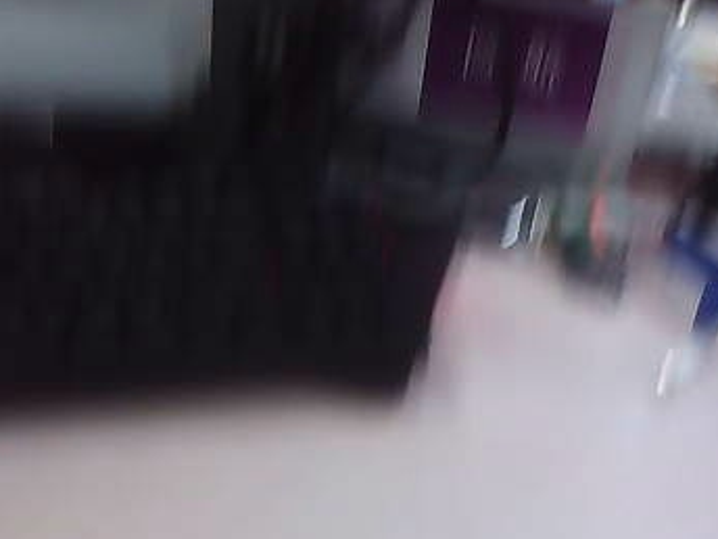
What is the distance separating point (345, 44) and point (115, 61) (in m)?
0.177

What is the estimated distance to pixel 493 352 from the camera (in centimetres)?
51.7

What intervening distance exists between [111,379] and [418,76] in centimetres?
28.4

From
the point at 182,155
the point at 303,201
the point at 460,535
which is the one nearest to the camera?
the point at 460,535

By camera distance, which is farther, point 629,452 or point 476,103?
point 476,103

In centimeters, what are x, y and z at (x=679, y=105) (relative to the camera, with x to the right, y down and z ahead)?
(23.7, -12.1, 68.7)

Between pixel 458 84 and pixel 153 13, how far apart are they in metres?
0.199

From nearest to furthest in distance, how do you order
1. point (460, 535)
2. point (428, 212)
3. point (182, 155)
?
point (460, 535), point (182, 155), point (428, 212)

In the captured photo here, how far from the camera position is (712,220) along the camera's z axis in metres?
0.640

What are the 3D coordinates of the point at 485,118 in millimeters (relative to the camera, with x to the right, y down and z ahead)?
(82, -98, 608)

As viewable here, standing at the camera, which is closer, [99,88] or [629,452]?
[629,452]

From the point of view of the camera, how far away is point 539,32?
1.912ft

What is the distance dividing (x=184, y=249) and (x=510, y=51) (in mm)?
246

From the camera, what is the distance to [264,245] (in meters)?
0.492

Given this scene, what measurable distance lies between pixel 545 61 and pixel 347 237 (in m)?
0.188

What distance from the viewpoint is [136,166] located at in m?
0.606

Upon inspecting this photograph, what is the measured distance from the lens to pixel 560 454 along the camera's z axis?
0.444 metres

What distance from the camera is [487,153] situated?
0.618m

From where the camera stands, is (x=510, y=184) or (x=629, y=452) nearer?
(x=629, y=452)

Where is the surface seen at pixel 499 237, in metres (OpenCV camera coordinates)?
(0.095, -0.022, 0.630)

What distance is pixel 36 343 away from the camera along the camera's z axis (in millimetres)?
417

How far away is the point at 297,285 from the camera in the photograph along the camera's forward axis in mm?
469

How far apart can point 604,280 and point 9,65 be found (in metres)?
0.412
